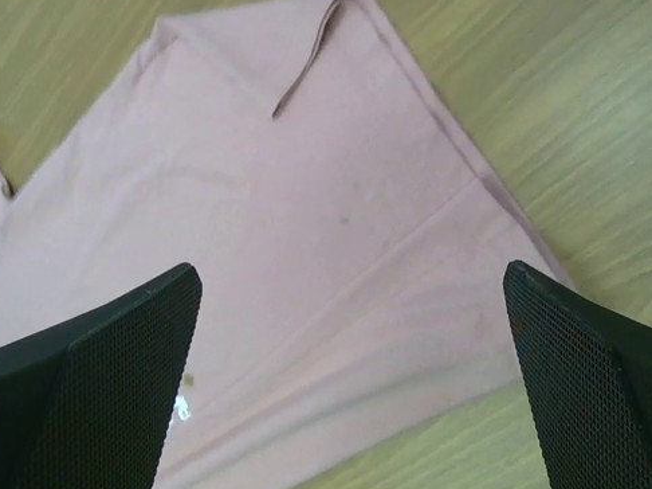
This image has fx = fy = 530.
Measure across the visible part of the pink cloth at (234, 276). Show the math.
Actual size ≈ 34.8 cm
Endpoints: (129, 64), (328, 466)
Size in the image = √((328 - 129)² + (466 - 64)²) = 449 px
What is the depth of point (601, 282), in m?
0.28
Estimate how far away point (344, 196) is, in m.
0.35
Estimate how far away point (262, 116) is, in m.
0.38
